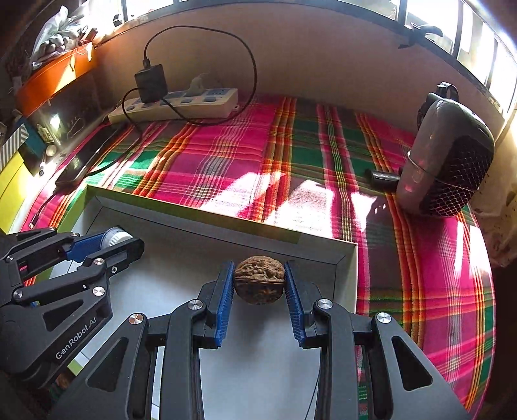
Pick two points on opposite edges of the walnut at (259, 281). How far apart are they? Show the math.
Physical size ≈ 2.8 cm
Endpoints: (259, 255), (259, 304)
Size in the image = 304 - 255 = 49 px
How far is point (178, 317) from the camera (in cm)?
6.6
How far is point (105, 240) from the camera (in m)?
0.117
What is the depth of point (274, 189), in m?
0.182
